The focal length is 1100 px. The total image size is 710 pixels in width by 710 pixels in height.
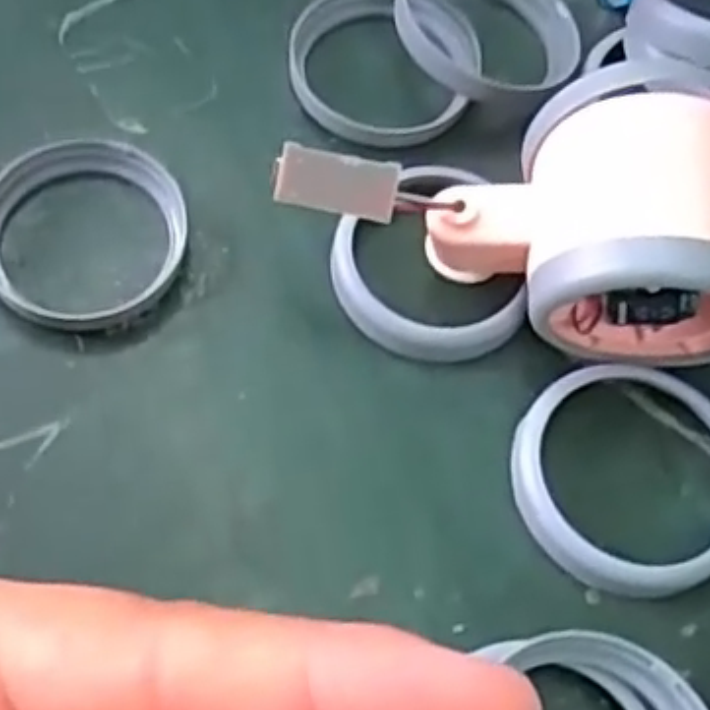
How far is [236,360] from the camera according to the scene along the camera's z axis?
0.999ft

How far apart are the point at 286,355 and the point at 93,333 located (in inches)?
2.11

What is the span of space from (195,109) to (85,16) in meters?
0.05

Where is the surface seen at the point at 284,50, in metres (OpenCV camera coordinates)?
(-0.023, -0.097, 0.341)

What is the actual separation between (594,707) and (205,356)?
0.13 metres

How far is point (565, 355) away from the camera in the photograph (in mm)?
305

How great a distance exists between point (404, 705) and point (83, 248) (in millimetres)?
217

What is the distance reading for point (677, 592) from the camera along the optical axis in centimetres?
28.4

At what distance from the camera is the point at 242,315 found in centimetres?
30.9

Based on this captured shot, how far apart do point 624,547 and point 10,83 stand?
223mm

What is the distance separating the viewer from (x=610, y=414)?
308mm

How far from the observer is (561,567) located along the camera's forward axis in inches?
11.20

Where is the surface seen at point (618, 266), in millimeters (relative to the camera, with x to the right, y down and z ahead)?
(60, -21, 264)

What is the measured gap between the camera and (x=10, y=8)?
0.34 metres

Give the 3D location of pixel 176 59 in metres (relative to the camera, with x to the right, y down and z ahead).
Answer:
(-0.057, -0.094, 0.338)

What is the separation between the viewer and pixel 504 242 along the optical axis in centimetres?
28.8

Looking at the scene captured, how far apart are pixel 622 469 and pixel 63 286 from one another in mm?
158

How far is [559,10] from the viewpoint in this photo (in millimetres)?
349
